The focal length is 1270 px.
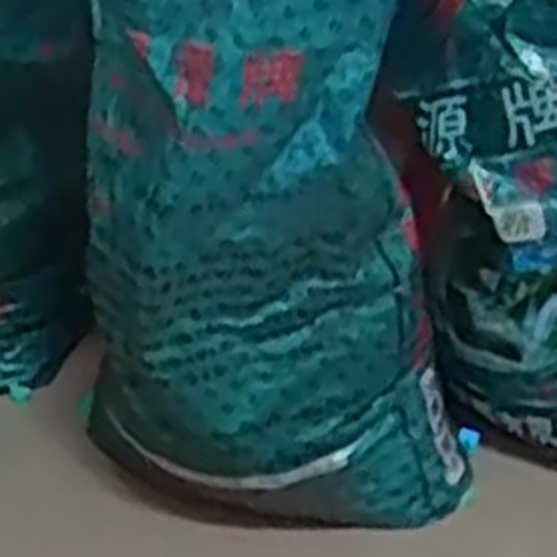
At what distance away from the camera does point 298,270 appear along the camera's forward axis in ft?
3.432

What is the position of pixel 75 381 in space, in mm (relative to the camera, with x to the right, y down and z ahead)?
(-219, 111, 1364)

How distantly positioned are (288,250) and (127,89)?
18.1cm

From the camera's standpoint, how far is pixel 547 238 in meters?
1.089

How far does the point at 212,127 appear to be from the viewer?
3.034ft

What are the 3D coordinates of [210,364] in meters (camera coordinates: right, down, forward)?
(-0.058, 0.073, 1.067)

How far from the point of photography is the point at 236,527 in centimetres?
123.3

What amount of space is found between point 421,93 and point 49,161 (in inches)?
13.95

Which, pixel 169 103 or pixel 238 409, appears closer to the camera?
pixel 169 103

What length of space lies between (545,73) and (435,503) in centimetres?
40.7

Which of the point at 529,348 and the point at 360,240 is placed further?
the point at 529,348

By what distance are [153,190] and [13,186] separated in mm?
307

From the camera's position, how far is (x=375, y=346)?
111.5 centimetres

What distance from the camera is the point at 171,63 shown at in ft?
3.114

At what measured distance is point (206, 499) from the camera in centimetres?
122.0

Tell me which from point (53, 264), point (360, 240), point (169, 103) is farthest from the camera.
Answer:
point (53, 264)

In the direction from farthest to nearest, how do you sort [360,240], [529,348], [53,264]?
[53,264] > [529,348] > [360,240]

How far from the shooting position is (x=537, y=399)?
1.192 meters

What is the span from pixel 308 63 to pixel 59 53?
0.974 feet

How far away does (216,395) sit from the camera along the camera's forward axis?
1.070 metres

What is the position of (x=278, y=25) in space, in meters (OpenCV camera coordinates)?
(0.000, -0.176, 0.894)

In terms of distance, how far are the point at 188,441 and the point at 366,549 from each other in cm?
23.3

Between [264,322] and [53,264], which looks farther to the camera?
[53,264]
